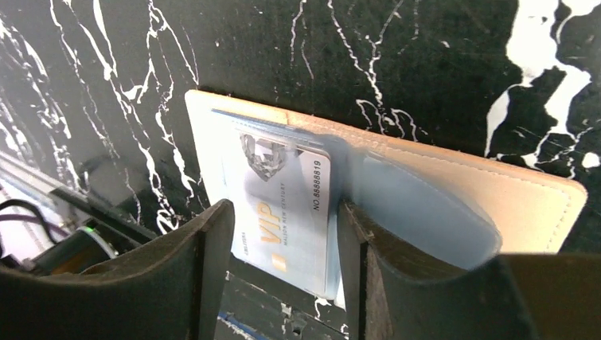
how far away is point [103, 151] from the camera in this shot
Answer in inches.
10.3
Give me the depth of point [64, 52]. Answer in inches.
8.5
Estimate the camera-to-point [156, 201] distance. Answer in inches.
10.0
